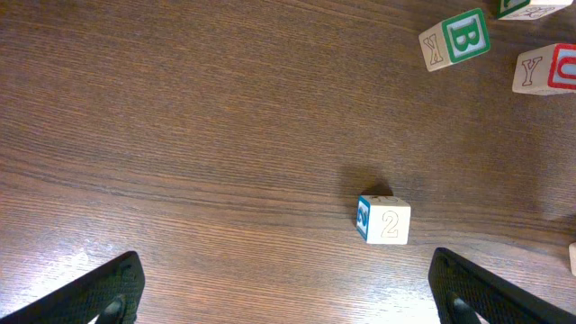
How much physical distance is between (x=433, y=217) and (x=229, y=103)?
193 millimetres

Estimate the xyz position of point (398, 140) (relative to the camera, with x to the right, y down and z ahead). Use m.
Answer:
(0.088, -0.018, 0.236)

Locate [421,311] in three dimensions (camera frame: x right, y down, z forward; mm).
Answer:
(117, 132, 256)

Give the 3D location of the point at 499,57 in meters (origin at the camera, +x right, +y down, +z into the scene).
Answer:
(0.168, -0.084, 0.231)

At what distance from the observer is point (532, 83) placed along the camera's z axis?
0.710ft

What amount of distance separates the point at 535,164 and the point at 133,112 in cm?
33.0

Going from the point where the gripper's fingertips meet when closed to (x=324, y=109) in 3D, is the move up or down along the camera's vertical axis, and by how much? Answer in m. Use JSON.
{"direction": "up", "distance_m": 0.076}

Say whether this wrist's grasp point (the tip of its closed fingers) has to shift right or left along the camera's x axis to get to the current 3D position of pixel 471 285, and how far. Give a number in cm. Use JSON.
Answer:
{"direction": "right", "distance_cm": 4.8}

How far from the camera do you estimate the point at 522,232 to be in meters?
0.251

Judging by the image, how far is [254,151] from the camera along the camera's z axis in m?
0.231

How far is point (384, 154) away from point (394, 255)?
87 millimetres

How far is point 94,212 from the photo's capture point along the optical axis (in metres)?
0.231

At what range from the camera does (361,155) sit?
23.6 cm

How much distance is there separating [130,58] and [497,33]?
0.286 meters

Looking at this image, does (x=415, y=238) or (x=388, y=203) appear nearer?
(x=388, y=203)

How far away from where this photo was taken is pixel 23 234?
231 mm

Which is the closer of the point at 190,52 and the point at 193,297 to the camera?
the point at 190,52

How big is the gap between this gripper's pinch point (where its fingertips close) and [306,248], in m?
0.154

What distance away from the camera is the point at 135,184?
230 mm

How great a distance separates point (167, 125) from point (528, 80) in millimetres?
278

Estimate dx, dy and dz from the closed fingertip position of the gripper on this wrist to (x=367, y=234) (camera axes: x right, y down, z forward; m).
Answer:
(0.059, 0.019, 0.119)

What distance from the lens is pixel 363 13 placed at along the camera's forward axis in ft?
0.730

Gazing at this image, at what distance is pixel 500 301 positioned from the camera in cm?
6.5

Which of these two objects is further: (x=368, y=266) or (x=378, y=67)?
(x=368, y=266)

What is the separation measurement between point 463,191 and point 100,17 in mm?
316
